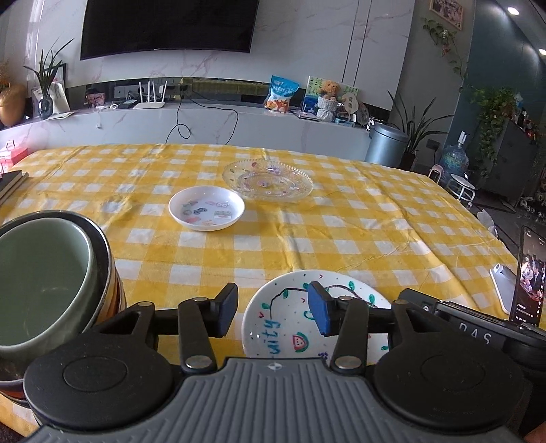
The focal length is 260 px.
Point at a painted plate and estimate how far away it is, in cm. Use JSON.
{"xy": [256, 179], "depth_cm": 40.5}
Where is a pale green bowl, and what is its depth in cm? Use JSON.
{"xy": [61, 249], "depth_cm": 11.7}
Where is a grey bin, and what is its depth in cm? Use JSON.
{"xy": [389, 142], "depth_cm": 138.6}
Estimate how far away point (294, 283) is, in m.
0.224
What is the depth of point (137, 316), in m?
0.082
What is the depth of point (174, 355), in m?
0.158
